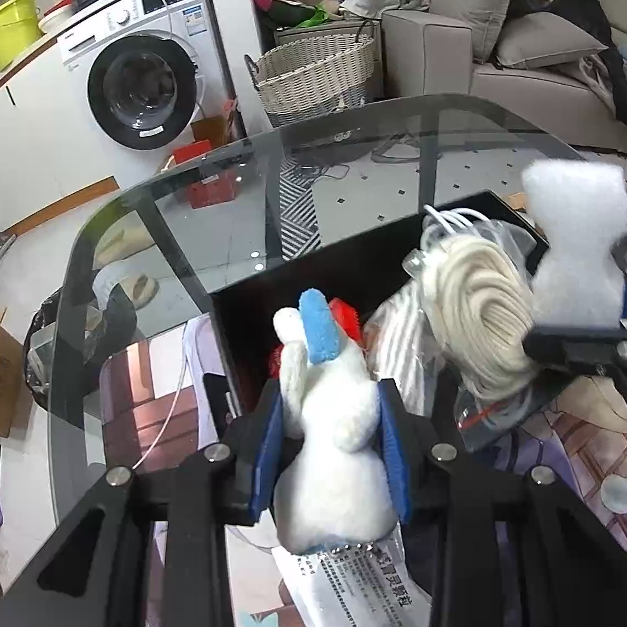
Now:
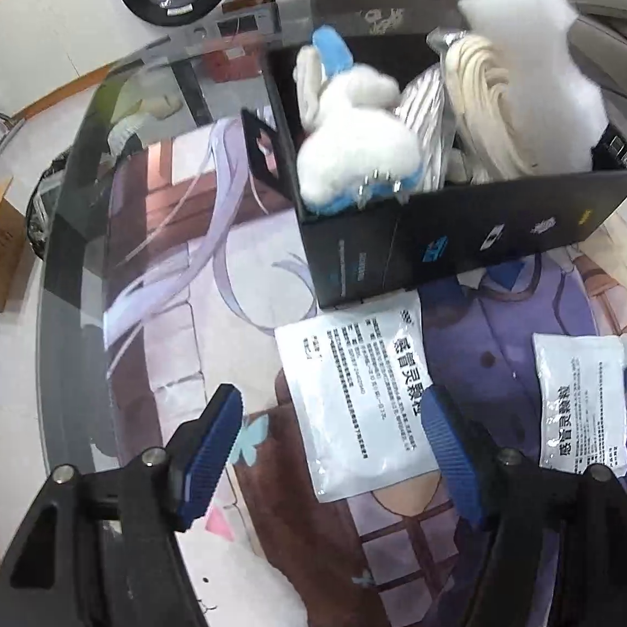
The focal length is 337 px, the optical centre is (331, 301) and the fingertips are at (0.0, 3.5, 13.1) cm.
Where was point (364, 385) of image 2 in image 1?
[354, 590]
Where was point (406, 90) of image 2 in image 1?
[386, 312]
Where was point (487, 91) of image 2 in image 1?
[470, 305]
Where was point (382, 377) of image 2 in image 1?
[369, 583]
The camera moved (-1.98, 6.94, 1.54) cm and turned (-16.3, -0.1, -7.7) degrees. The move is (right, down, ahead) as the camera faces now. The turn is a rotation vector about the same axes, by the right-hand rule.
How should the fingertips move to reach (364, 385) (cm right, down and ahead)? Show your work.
Match in image 1: (354, 590)
Lens distortion: too large to triangulate
Depth by eye ≈ 14.2 cm
Right of the camera = (x − centre x) × depth ÷ focal length = (364 − 331) × 14.2 ÷ 337 = 1.4 cm
Down from the camera = (y − centre y) × depth ÷ focal length = (385 − 301) × 14.2 ÷ 337 = 3.5 cm
Offset = (right, down, depth) − fingertips = (1.4, 3.5, 14.2) − (0.0, 3.5, 13.1) = (1.4, 0.0, 1.1) cm
Would the fingertips close on that exact spot? maybe
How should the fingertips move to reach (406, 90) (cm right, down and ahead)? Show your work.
Match in image 1: (386, 312)
Lens distortion: too large to triangulate
Depth by eye ≈ 13.4 cm
Right of the camera ≈ 3.6 cm
Down from the camera ≈ -10.0 cm
Offset = (right, down, depth) − fingertips = (3.6, -10.0, 13.4) − (0.0, 3.5, 13.1) = (3.6, -13.5, 0.3) cm
Would the fingertips close on that exact spot? no
